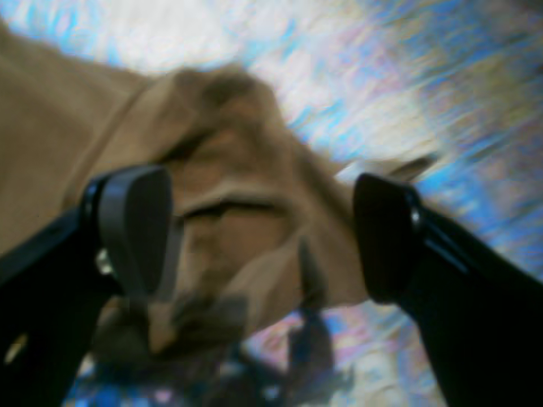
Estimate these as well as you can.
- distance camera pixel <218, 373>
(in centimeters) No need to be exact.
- 20 cm, roughly.
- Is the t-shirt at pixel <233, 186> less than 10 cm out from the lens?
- No
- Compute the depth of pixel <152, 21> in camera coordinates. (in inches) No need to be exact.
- Roughly 9 in from the viewpoint.
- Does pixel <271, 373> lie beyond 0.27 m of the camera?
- No
